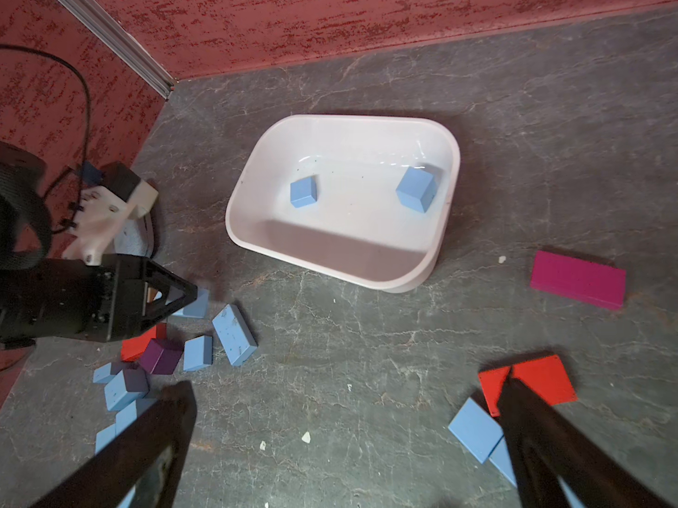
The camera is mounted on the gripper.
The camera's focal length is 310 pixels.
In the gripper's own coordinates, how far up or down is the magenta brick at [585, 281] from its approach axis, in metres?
Down: 0.060 metres.

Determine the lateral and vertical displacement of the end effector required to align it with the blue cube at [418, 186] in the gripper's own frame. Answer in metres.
Right: 0.074 metres, down: 0.021 metres.

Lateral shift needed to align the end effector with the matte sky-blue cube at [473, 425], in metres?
Right: 0.099 metres.

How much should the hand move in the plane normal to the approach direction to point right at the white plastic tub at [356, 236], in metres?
Right: 0.013 metres, down: 0.082 metres.

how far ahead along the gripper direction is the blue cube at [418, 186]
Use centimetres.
23.8 centimetres.

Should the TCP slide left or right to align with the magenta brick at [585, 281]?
Right.

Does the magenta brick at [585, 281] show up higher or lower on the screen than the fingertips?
Higher.

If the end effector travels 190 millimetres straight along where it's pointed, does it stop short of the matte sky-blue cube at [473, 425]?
No.

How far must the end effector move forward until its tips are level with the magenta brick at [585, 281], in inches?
5.6 inches.

